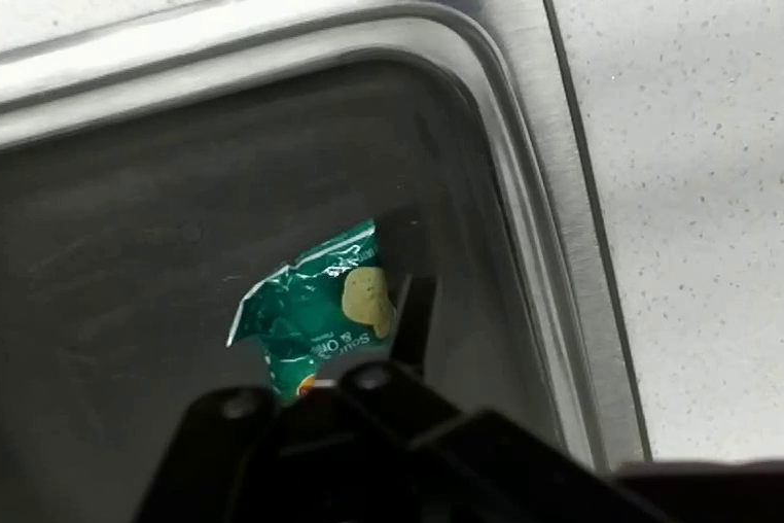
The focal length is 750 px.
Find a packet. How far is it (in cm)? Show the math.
Pixel: (315, 313)
Endpoints: (288, 263), (343, 352)
Apparent size = √((343 − 288)² + (352 − 263)²) = 105 px
True size ≈ 6.7 cm
Depth = focal length × true size ÷ apparent size = 750 × 6.7 ÷ 105 = 47.9 cm
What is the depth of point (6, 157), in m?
0.47
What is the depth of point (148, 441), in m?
0.55
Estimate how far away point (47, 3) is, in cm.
33.6
